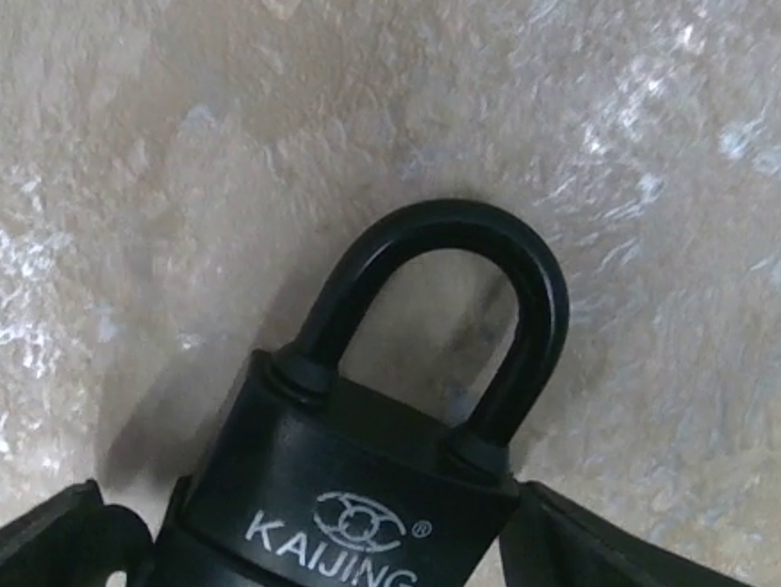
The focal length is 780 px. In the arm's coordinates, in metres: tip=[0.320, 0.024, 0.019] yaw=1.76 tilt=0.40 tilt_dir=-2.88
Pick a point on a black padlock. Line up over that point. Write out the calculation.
Black padlock: pixel (345, 504)
Spot straight below the gripper: (309, 490)
Error right in the picture ≈ 0.007 m
Error up in the picture ≈ 0.010 m
Picture right, in the arm's axes = (cos(yaw), sin(yaw)) = (cos(1.76), sin(1.76)) = (-0.188, 0.982)
Picture up, in the arm's axes = (-sin(yaw), cos(yaw)) = (-0.982, -0.188)
Move = error right × picture right + error up × picture up = 0.007 × (-0.188, 0.982) + 0.010 × (-0.982, -0.188) = (-0.011, 0.005) m
Goal = tip + move = (0.320, 0.024) + (-0.011, 0.005) = (0.309, 0.029) m
Length of the move = √((-0.011)² + 0.005²) = 0.012 m
Lined up before the move (within 0.02 m)? 0.012 < 0.02, so yes
